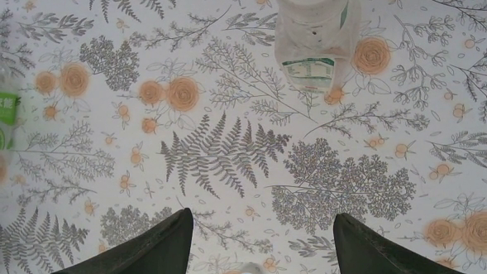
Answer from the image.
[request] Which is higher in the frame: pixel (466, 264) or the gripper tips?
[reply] The gripper tips.
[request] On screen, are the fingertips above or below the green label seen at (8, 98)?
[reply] Below.
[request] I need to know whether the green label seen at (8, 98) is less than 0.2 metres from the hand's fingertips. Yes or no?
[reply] No.
